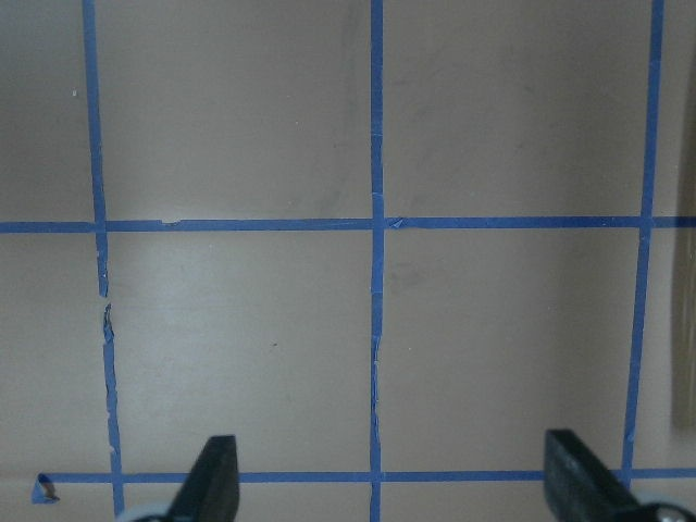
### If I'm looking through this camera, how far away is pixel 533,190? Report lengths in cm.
44.1

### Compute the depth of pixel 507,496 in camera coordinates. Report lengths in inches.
18.9

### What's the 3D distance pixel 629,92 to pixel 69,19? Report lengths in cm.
47.6

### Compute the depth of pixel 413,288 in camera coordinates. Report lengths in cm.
45.3

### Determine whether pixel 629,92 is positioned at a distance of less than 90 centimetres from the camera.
Yes

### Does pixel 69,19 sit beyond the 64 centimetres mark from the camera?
No

